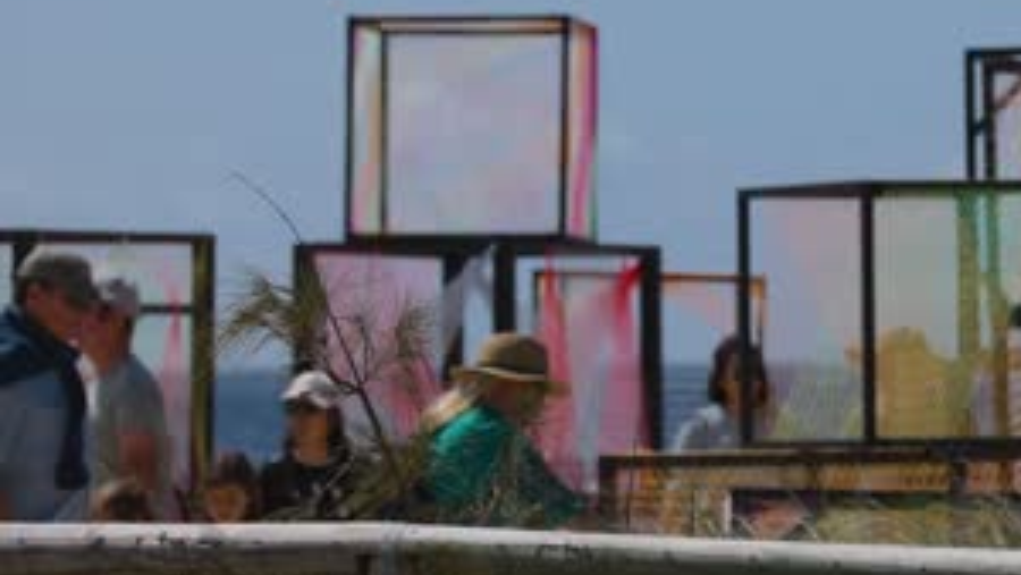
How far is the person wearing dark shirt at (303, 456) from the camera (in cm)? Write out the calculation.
Opposite edges: (309, 369), (304, 518)
True size ≈ 34.9 cm
Size in the image = √((309 - 304)² + (518 - 369)²) = 149 px
Focal length ≈ 6380 px
Distance = focal length · true size / size in the image = 6380 · 34.9 / 149 = 1494.4 cm
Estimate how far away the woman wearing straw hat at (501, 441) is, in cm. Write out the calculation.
Opposite edges: (531, 335), (532, 516)
True size ≈ 31.5 cm
Size in the image = √((532 - 531)² + (516 - 335)²) = 181 px
Distance = focal length · true size / size in the image = 6380 · 31.5 / 181 = 1110.3 cm
